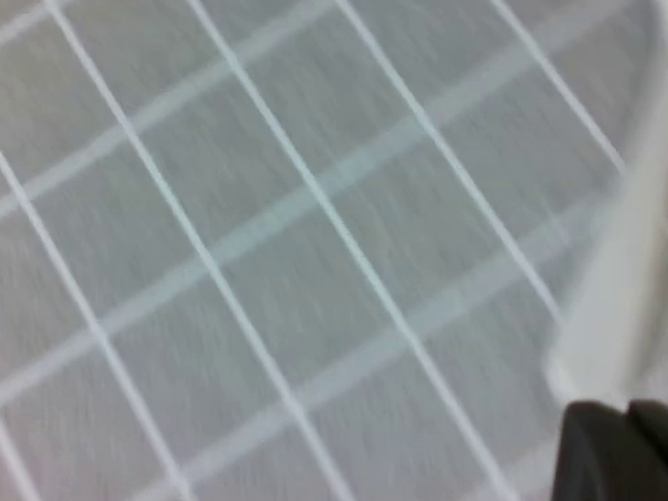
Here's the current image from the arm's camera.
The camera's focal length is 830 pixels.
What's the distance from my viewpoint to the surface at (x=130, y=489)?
9.4 inches
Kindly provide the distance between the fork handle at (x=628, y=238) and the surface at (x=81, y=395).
6.4 inches
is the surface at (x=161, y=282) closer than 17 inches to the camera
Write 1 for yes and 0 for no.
1
